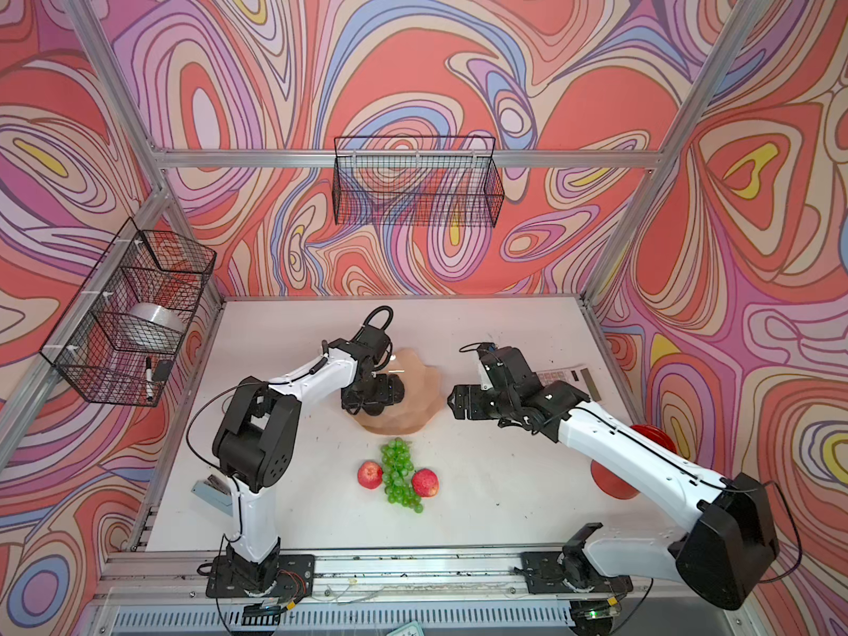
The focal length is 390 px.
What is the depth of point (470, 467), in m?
0.892
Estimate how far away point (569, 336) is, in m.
1.147
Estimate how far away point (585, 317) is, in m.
1.223
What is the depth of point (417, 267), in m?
1.206
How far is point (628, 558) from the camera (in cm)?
56.2
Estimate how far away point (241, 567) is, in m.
0.644
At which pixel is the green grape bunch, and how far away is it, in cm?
(397, 462), 84.5 cm
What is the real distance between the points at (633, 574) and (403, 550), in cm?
41.1
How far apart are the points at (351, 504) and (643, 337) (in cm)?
85.6
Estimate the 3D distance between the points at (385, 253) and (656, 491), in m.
0.884
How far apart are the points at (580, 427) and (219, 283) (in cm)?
109.1
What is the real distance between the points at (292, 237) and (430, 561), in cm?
88.1
